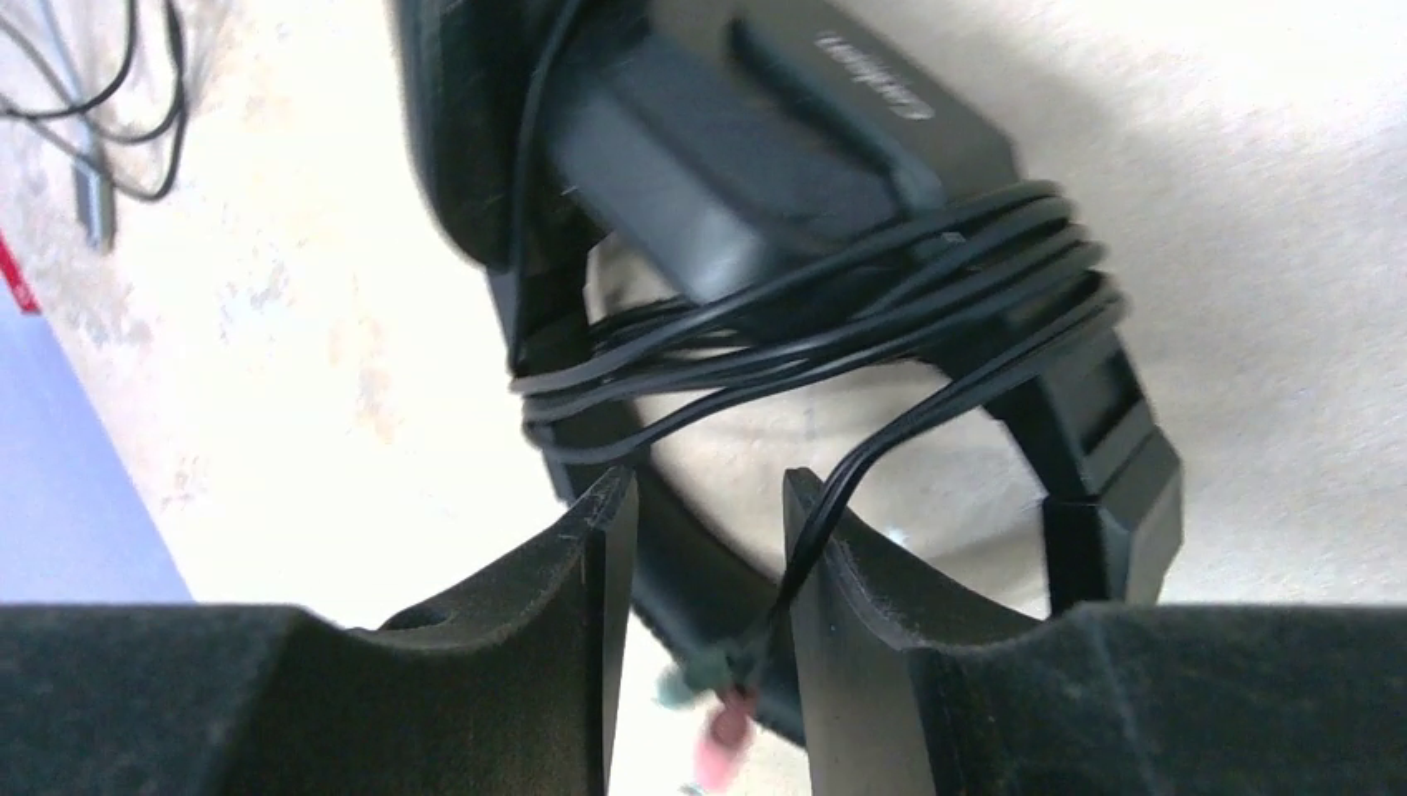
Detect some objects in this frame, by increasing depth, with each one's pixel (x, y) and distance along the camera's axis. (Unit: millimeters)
black cable: [979, 261]; 104 mm
black headset: [676, 213]; 112 mm
black cable: [176, 118]; 286 mm

